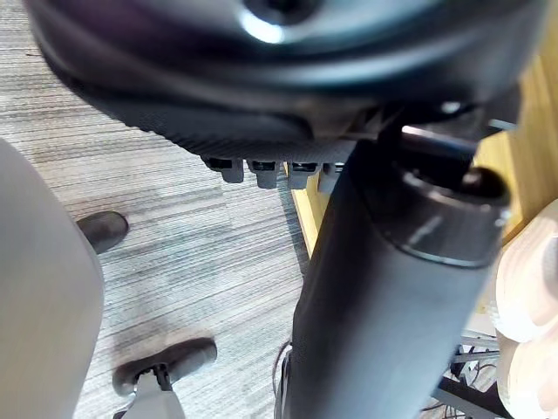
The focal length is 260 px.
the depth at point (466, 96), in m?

0.042 meters

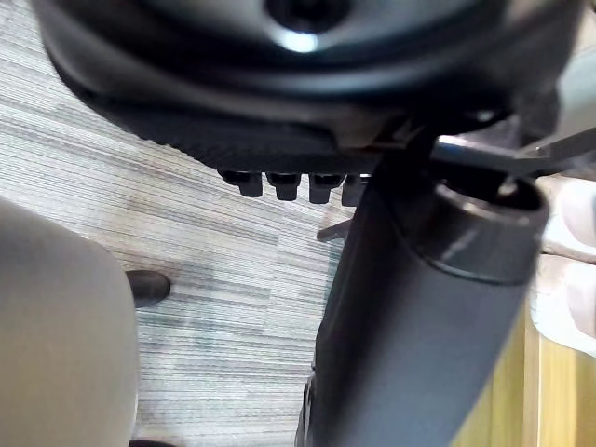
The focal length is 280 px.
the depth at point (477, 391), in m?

0.061 meters

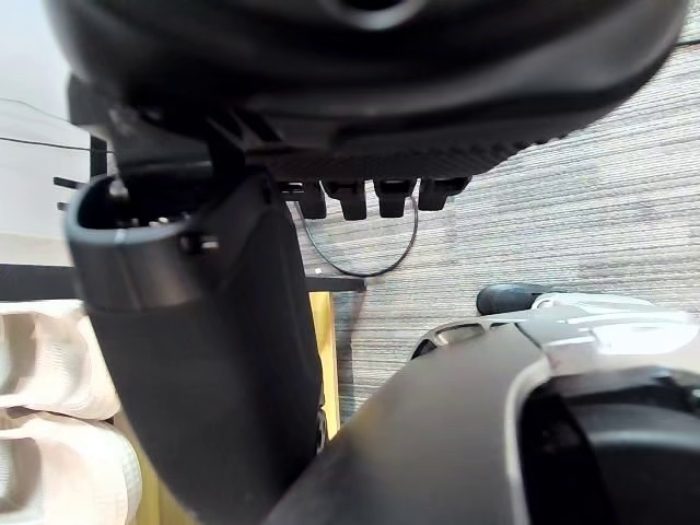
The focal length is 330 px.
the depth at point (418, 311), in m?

0.604 meters

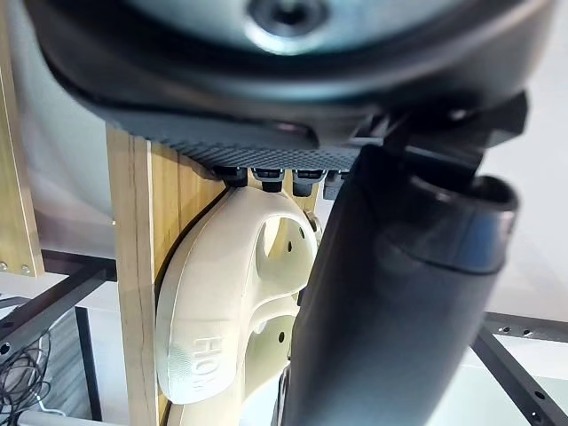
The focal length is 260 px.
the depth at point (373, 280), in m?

0.050 meters

